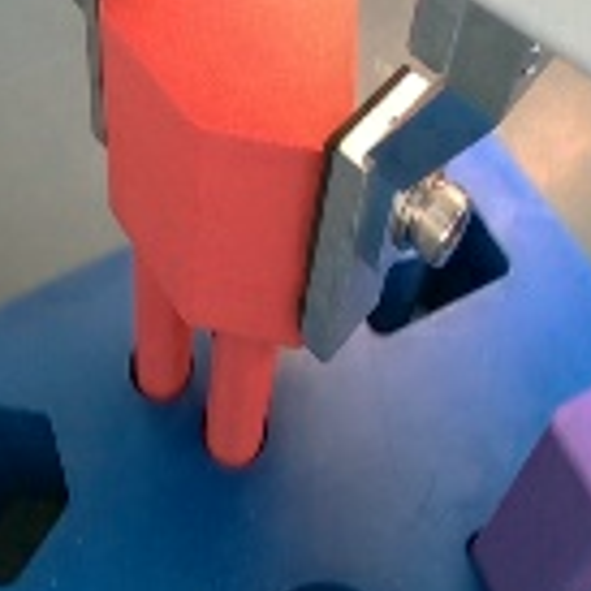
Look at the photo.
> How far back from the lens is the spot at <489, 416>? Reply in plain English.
Roughly 20.0 cm from the viewpoint.
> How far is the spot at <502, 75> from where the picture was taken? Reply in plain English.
Approximately 9.6 cm.
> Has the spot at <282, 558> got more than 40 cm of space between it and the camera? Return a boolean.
false
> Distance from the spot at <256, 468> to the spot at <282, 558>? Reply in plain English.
I get 2.0 cm.
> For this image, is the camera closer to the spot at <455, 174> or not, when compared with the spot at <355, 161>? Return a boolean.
false
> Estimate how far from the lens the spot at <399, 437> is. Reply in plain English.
The spot at <399, 437> sits about 19.4 cm away.
